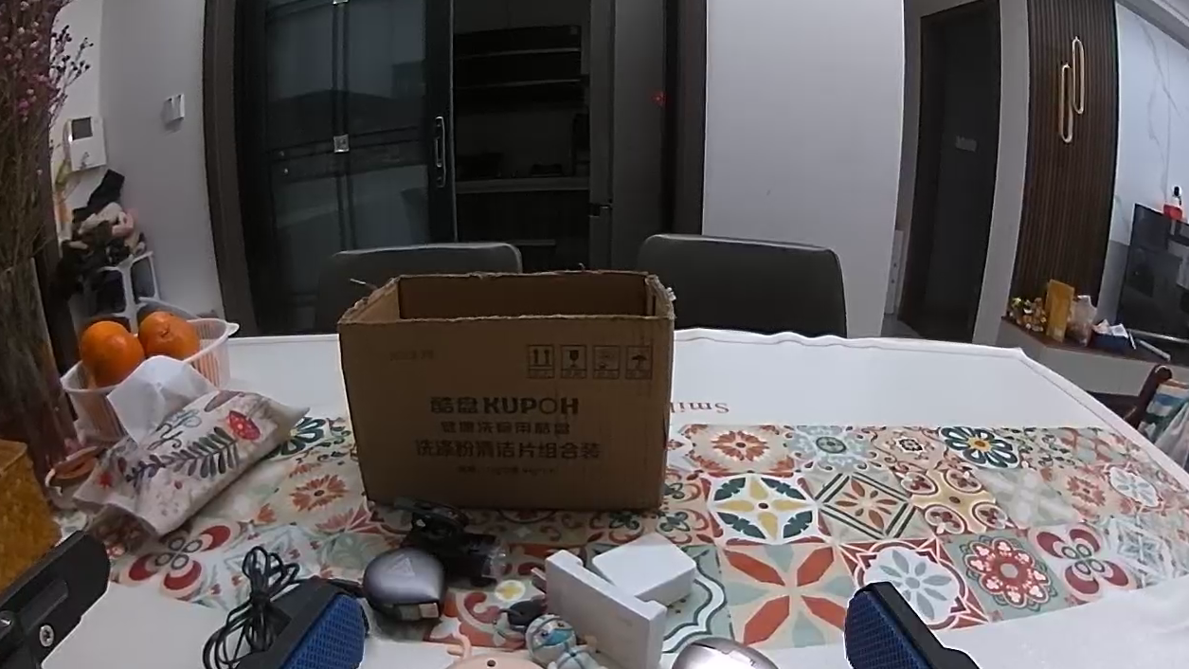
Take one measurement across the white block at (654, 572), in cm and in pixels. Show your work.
Real size ≈ 5.2 cm
Edges: (619, 546), (686, 596)
Apparent size = √((686 - 619)² + (596 - 546)²) = 84 px
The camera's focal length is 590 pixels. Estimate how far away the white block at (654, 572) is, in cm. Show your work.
Distance = focal length · real size / apparent size = 590 · 5.2 / 84 = 36.5 cm
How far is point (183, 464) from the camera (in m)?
0.392
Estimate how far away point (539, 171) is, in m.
3.327
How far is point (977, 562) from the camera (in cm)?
36.2
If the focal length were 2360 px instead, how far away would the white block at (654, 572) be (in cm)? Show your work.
Distance = focal length · real size / apparent size = 2360 · 5.2 / 84 = 146.1 cm
